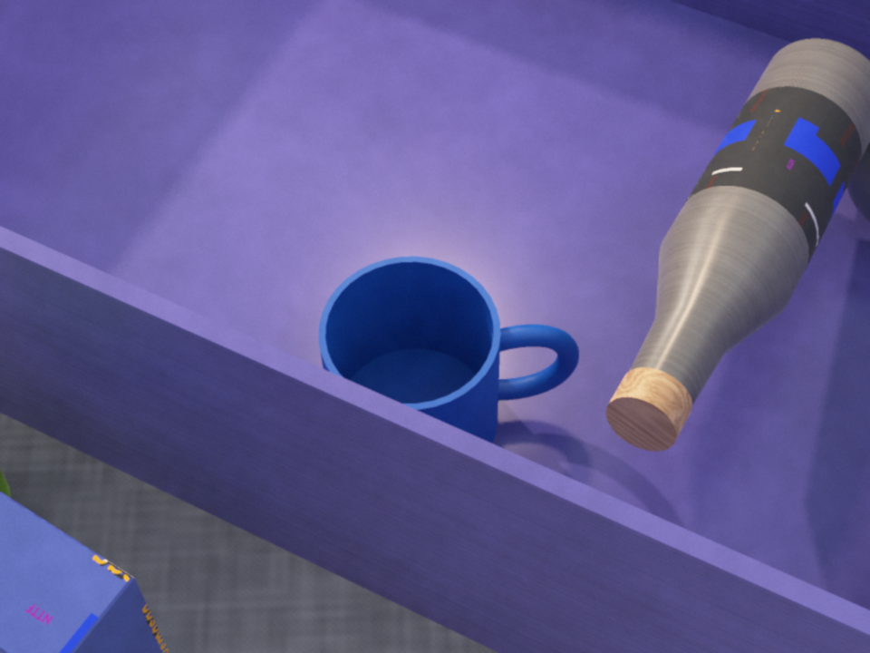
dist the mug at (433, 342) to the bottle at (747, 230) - 169mm
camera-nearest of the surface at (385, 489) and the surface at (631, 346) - The surface at (385, 489)
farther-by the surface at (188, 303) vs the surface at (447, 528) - 179mm
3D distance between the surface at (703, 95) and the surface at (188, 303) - 300mm
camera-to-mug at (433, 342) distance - 716mm
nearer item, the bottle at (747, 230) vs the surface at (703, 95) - The bottle at (747, 230)
